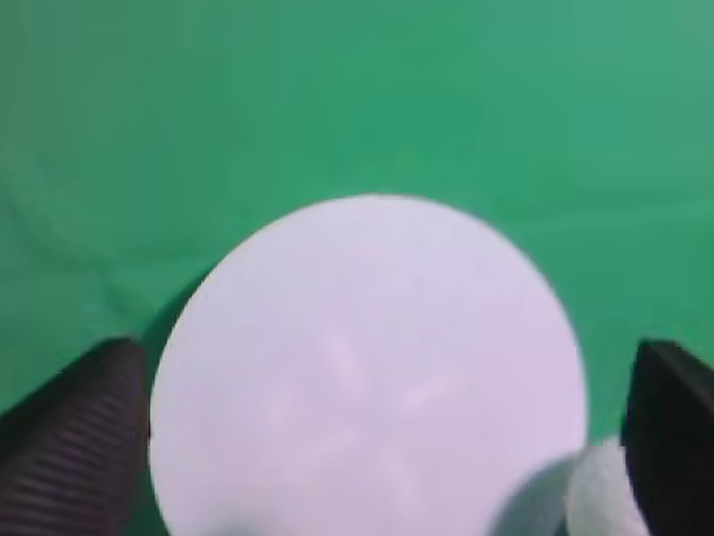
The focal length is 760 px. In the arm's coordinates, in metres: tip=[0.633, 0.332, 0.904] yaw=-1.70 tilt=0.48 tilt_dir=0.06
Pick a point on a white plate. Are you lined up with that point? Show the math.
White plate: pixel (366, 394)
Going straight down, the gripper lands at: (418, 346)
Error right in the image ≈ -0.013 m
Error up in the image ≈ -0.013 m
Image right, in the arm's axes = (cos(yaw), sin(yaw)) = (cos(-1.70), sin(-1.70)) = (-0.129, -0.992)
Image up, in the arm's axes = (-sin(yaw), cos(yaw)) = (0.992, -0.129)
Move = error right × image right + error up × image up = -0.013 × (-0.129, -0.992) + (-0.013) × (0.992, -0.129) = (-0.011, 0.015) m
Goal = tip + move = (0.633, 0.332) + (-0.011, 0.015) = (0.622, 0.347) m
Distance to move = √((-0.011)² + 0.015²) = 0.019 m
Lined up (within 0.02 m)? 0.019 < 0.02, so yes
